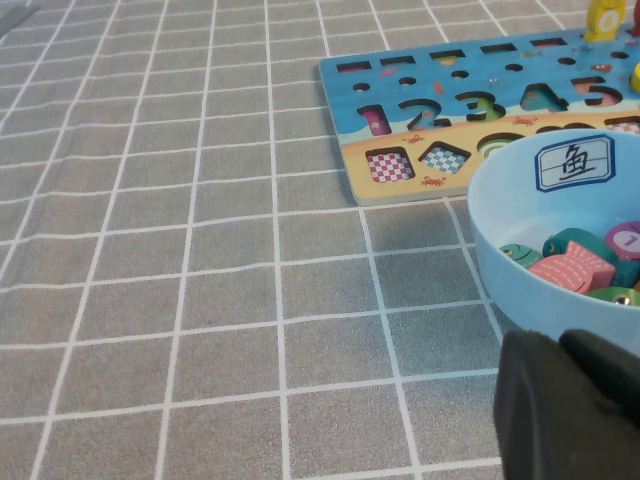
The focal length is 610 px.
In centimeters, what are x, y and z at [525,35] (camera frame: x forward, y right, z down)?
(53.9, 17.8, -18.5)

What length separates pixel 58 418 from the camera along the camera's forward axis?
0.926 ft

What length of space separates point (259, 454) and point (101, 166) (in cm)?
27.2

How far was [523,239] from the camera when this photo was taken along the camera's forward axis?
1.110 feet

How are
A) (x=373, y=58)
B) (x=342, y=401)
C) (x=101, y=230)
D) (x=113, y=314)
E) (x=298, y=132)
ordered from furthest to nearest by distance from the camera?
(x=373, y=58) > (x=298, y=132) > (x=101, y=230) > (x=113, y=314) > (x=342, y=401)

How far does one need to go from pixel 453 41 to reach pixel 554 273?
330 mm

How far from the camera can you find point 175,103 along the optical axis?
509mm

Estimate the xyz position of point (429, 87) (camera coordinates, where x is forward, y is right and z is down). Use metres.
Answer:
(0.482, 0.084, -0.125)

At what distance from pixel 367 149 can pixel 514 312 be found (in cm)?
18.0

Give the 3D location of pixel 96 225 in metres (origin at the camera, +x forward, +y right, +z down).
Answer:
(0.392, -0.145, -0.013)

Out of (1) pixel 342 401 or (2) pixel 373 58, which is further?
(2) pixel 373 58

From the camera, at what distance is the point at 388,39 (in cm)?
56.9

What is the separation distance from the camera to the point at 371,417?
26.6cm

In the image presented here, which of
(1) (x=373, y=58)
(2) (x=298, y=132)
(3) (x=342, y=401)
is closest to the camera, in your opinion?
(3) (x=342, y=401)

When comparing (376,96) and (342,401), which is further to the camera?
(376,96)

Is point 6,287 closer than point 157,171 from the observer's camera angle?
Yes

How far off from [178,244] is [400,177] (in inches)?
5.77

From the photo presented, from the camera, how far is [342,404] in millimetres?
273

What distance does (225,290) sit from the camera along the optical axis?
33.6 cm

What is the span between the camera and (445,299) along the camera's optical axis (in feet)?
1.03

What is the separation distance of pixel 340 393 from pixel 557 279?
0.11 m

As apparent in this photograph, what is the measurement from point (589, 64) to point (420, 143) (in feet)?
0.58

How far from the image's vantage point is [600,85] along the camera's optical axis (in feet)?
1.51
